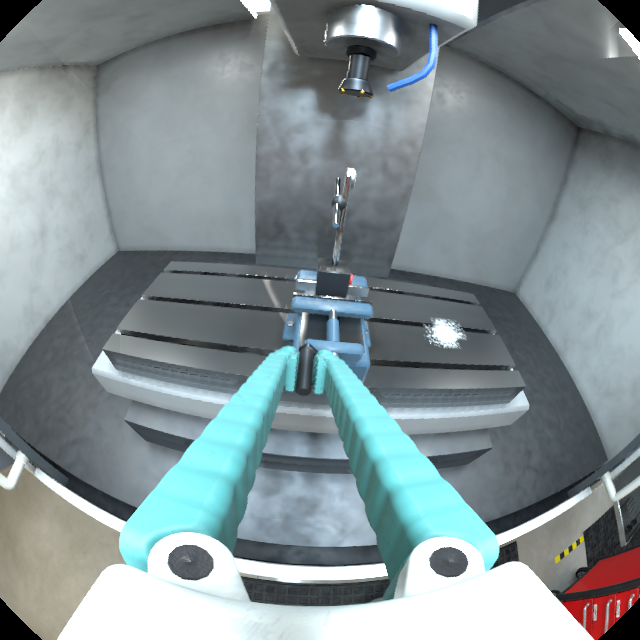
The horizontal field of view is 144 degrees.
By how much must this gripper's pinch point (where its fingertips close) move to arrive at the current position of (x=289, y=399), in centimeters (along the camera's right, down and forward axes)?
(-4.3, 10.0, 19.0)

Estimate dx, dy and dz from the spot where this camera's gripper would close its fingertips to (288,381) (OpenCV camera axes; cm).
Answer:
(-1.6, 0.7, -3.4)

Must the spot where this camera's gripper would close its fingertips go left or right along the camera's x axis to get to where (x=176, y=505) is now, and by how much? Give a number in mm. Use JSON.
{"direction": "left", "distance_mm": 20}

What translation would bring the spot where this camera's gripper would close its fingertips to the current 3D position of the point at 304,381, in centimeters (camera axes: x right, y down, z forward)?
(0.0, 1.0, -2.0)

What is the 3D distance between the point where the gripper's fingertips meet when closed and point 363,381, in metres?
0.196

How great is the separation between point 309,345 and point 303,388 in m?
0.062

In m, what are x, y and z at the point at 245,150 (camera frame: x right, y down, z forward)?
(-0.371, -0.845, 1.041)

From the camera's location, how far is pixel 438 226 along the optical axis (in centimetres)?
127.8

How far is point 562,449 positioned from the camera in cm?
62.3

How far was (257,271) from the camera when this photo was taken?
2.285 ft

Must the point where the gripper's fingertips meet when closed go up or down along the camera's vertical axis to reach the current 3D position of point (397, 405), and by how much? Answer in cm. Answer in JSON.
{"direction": "down", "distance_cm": 12.1}

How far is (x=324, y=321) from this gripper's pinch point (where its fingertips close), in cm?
16.9

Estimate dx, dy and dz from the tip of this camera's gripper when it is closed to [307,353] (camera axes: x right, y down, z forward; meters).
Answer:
(0.002, -0.017, 0.011)

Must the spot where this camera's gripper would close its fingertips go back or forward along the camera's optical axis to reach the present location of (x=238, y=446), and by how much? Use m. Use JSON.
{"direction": "back", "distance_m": 0.210}

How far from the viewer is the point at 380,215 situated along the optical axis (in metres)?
0.932

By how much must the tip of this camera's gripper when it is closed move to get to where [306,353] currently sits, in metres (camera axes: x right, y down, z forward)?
(0.001, -0.017, 0.011)

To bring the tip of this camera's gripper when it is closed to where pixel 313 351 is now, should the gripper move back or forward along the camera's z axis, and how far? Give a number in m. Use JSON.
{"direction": "forward", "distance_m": 0.024}

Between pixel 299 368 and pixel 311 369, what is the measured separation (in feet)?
0.046

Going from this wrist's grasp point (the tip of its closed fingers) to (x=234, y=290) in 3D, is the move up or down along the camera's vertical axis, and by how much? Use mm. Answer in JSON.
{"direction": "up", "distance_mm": 133}
